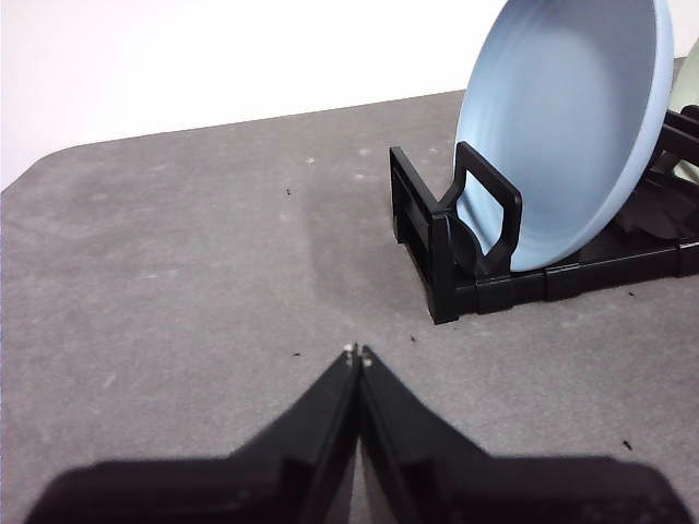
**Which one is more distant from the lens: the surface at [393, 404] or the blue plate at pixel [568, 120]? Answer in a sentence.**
From the camera's viewpoint, the farther of the surface at [393, 404] and the blue plate at pixel [568, 120] is the blue plate at pixel [568, 120].

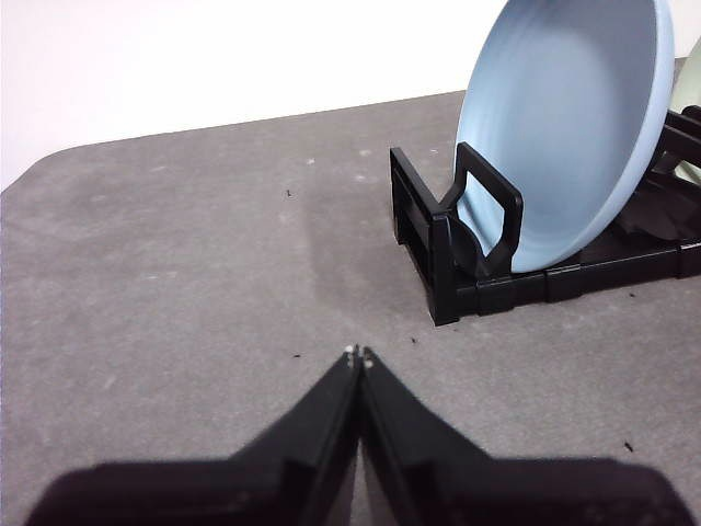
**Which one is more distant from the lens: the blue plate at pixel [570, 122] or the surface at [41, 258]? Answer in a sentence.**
From the camera's viewpoint, the farther of the blue plate at pixel [570, 122] and the surface at [41, 258] is the surface at [41, 258].

